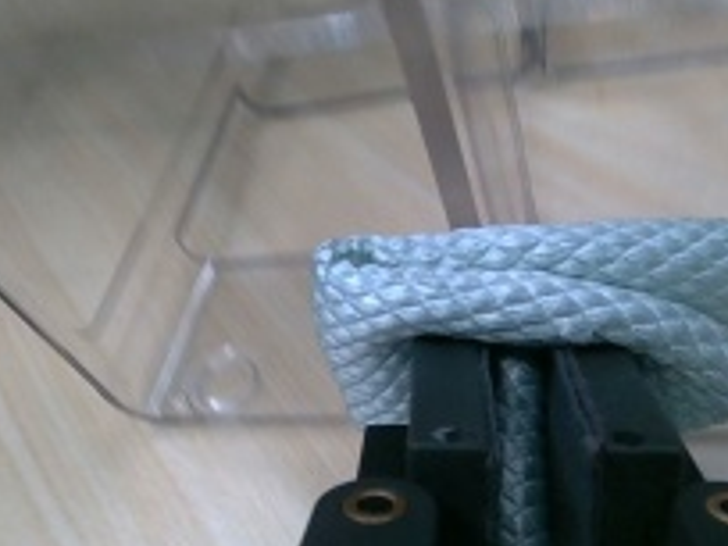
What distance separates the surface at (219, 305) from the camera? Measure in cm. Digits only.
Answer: 18.0
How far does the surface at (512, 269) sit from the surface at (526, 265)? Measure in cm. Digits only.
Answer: 0.2
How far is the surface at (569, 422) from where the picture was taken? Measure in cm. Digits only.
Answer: 7.8
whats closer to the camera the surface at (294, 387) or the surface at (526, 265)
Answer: surface at (526, 265)
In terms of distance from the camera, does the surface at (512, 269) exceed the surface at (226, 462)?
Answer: nope
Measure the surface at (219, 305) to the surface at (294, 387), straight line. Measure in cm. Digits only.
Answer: 3.3
